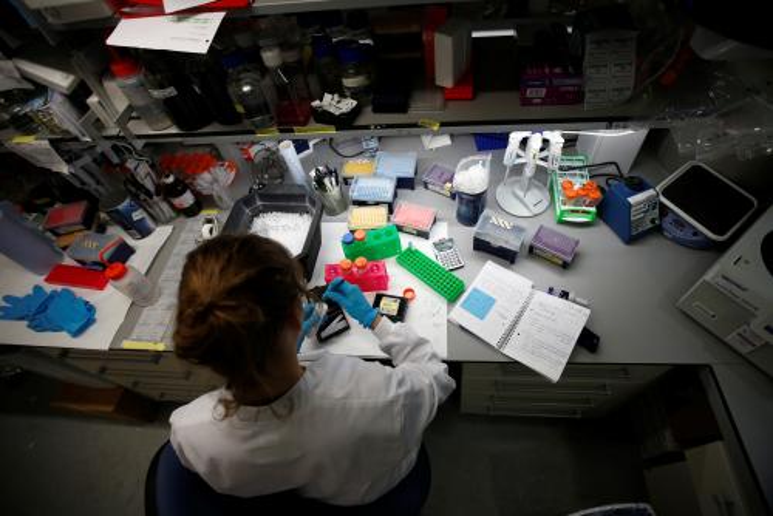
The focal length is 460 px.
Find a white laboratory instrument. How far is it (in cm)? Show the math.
Position in the image: (524, 184)
Opposite edges: (515, 215), (540, 133)
Size in the image = √((540 − 515)² + (215 − 133)²) = 86 px
True size ≈ 25.0 cm
Depth = focal length × true size / size in the image = 460 × 25.0 / 86 = 133.7 cm
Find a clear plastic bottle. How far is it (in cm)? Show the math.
Position in the image: (288, 87)
Opposite edges: (274, 47), (300, 124)
Size in the image = √((300 − 274)² + (124 − 47)²) = 81 px
True size ≈ 19.4 cm
Depth = focal length × true size / size in the image = 460 × 19.4 / 81 = 110.2 cm
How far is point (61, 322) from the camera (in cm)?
121.9
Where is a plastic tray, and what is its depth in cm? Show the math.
Position in the image: (280, 204)
Opposite edges: (238, 200), (320, 232)
Size in the image = √((320 − 238)² + (232 − 200)²) = 88 px
True size ≈ 25.3 cm
Depth = focal length × true size / size in the image = 460 × 25.3 / 88 = 132.2 cm
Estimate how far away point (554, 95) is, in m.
1.00
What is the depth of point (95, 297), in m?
1.29
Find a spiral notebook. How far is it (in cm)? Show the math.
Position in the image: (521, 320)
Opposite edges: (467, 291), (572, 348)
Size in the image = √((572 − 467)² + (348 − 291)²) = 119 px
True size ≈ 28.9 cm
Depth = focal length × true size / size in the image = 460 × 28.9 / 119 = 111.7 cm
